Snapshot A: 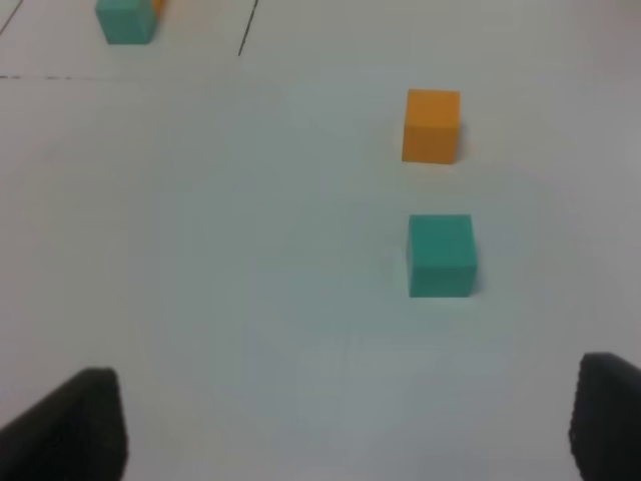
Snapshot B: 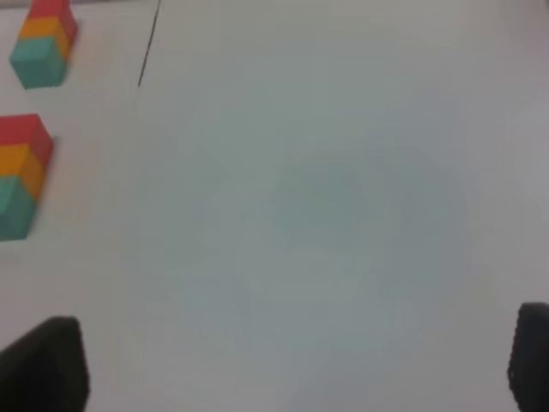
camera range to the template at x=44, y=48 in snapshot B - 54.5 cm.
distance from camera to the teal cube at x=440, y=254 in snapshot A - 38.3 cm.
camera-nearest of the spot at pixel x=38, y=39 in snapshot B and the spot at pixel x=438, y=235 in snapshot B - The spot at pixel x=438, y=235 in snapshot B.
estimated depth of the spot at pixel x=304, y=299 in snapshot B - 39.4 cm.
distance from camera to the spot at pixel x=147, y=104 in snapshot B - 53.8 cm.
